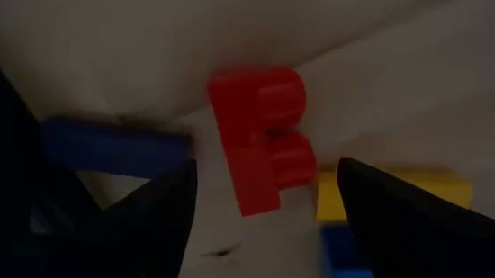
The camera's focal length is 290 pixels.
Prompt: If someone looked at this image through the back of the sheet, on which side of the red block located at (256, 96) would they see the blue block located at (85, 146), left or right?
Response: Right

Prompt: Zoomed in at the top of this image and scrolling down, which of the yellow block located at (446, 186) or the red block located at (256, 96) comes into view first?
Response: The red block

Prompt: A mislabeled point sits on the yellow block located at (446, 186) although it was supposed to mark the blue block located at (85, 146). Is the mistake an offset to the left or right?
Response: Right

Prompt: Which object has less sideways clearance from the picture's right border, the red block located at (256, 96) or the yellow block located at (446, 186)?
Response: The yellow block

